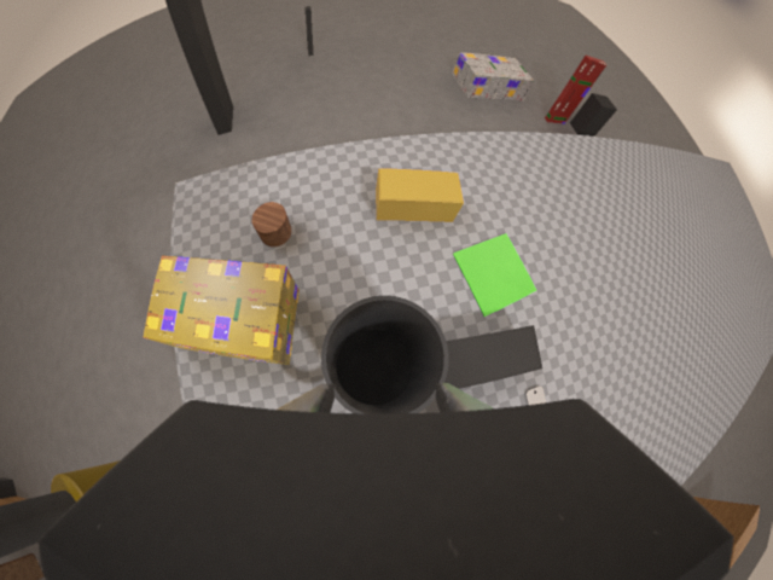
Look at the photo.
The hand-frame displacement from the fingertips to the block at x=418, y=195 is 0.03 metres right, 0.11 metres up and 0.19 metres forward.
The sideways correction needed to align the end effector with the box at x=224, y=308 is 0.13 metres left.
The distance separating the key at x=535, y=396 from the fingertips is 0.24 metres.
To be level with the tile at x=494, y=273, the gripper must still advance 0.21 metres.
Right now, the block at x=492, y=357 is 0.17 metres from the gripper tips.
